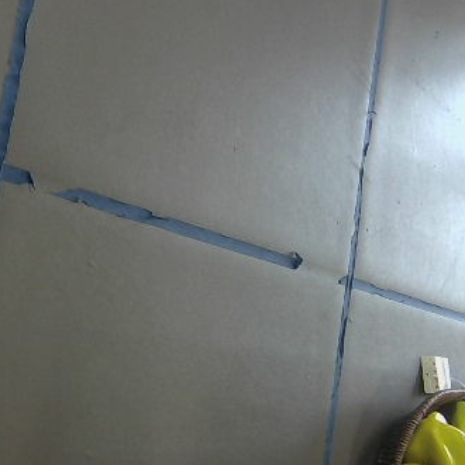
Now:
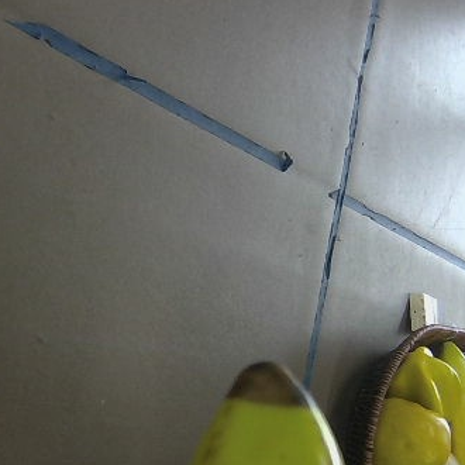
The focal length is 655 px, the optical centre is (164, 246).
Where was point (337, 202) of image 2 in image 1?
[346, 287]
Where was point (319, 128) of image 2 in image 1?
[325, 225]
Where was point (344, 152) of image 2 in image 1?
[350, 241]
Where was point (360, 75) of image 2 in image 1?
[361, 168]
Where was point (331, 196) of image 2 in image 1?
[341, 282]
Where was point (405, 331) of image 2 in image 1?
[418, 394]
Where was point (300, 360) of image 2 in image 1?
[320, 437]
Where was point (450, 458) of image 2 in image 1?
out of view
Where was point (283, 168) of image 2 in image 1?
[295, 266]
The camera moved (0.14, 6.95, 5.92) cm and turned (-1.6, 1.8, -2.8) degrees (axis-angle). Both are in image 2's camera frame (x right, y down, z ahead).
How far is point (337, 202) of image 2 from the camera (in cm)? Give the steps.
Match in image 1: (346, 287)
Lens distortion: small
With the camera's turn undone = (346, 287) rotated by (1.6, -1.8, 2.8) degrees = (322, 277)
Parallax in y = 277 - 202 = 75 px
Pixels from centre = 277 - 246 = 31 px
Depth = (focal length * move down - pixels from centre * move ahead) / parallax = (655 * 6.95 - 31 * 5.92) / 75 = (4552.25 - 183.52) / 75 = 4368.73 / 75 = 58.2 cm
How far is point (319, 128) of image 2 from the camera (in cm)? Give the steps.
Match in image 1: (325, 225)
Lens distortion: small
With the camera's turn undone = (325, 225) rotated by (1.6, -1.8, 2.8) degrees = (305, 214)
Parallax in y = 214 - 128 = 86 px
Pixels from centre = 214 - 246 = -32 px
Depth = (focal length * move down - pixels from centre * move ahead) / parallax = (655 * 6.95 - (-32) * 5.92) / 86 = (4552.25 - (-189.44)) / 86 = 4741.69 / 86 = 55.1 cm
